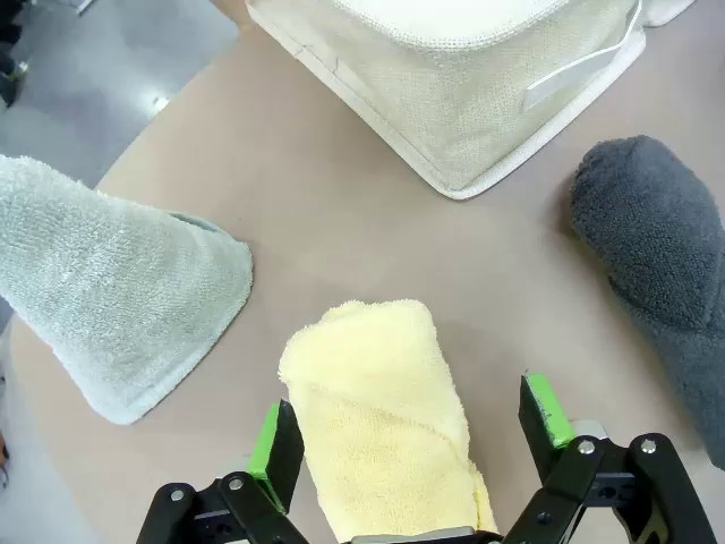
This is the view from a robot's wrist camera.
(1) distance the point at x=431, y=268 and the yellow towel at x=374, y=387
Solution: 9.4 cm.
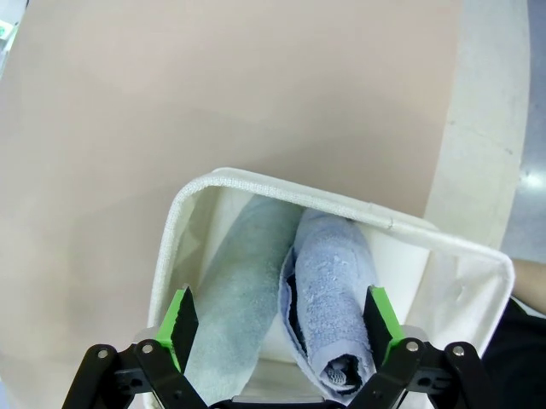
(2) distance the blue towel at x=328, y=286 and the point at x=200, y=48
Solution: 28.2 cm.
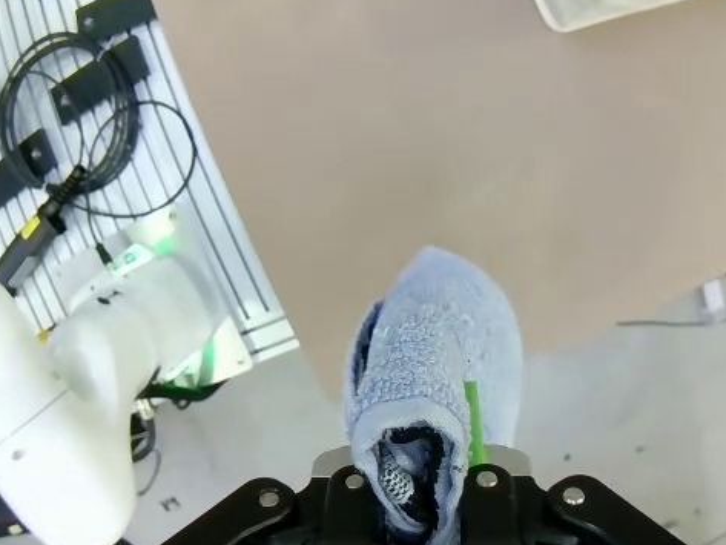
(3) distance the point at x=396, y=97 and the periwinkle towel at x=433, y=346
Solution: 41.7 cm.
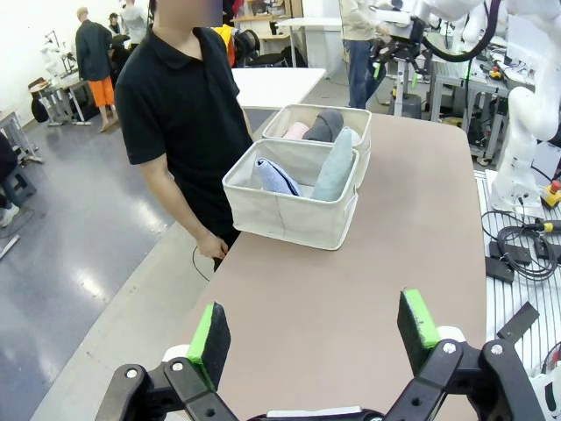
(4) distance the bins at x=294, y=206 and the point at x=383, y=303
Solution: 27.2 cm.
